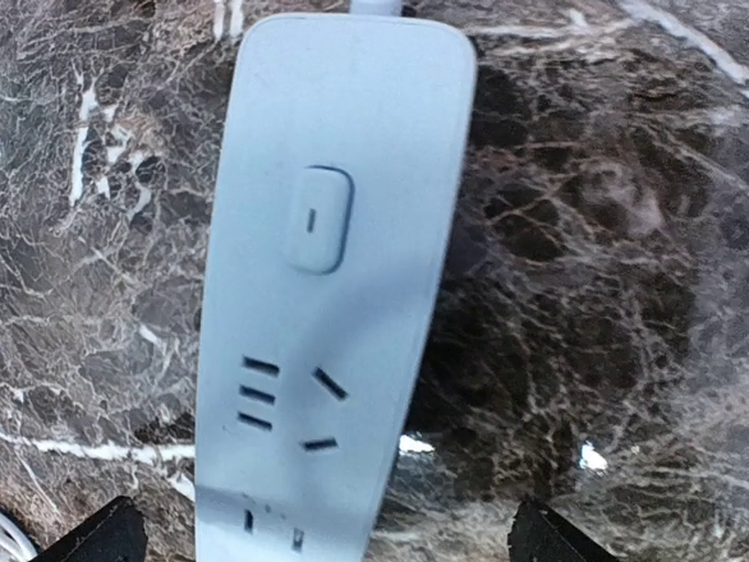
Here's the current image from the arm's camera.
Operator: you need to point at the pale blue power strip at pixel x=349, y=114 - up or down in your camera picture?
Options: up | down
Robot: up
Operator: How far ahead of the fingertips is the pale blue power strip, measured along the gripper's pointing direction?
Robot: 0.5 in
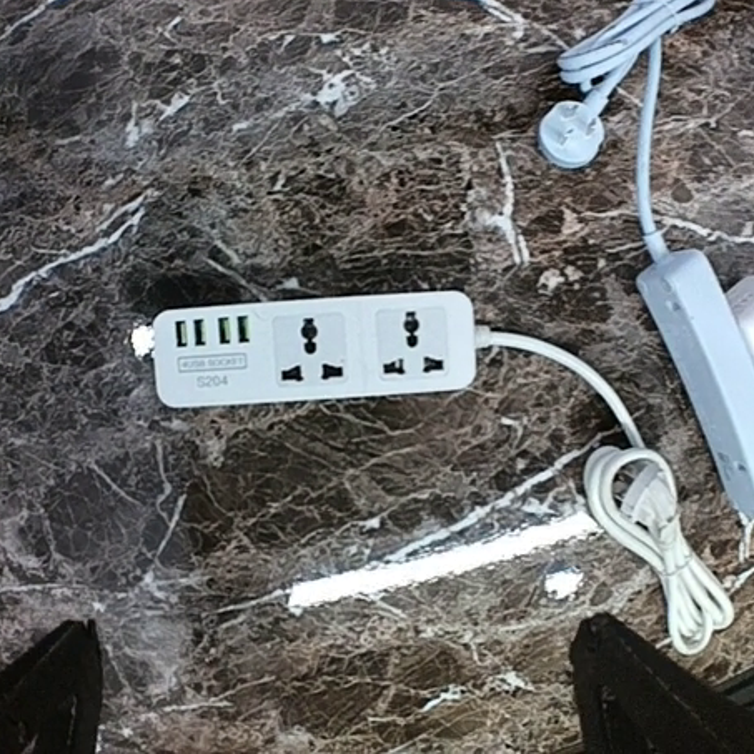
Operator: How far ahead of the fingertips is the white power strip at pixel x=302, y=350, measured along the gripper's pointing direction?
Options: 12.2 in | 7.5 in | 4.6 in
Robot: 7.5 in
